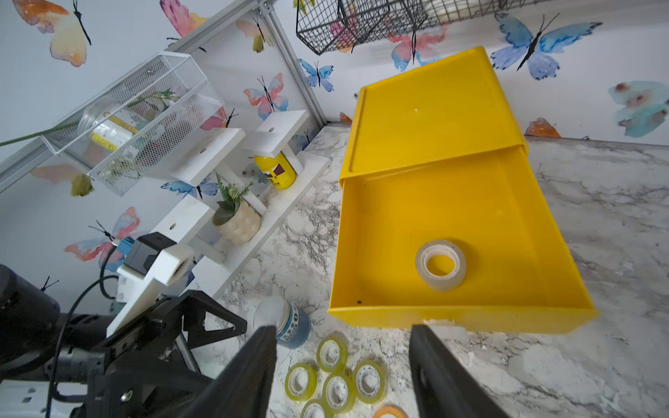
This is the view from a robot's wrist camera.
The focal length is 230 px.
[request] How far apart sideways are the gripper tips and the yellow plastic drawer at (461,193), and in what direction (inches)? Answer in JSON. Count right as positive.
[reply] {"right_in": 5.7}
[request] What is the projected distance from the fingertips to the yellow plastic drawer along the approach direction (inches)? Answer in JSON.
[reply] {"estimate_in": 7.6}
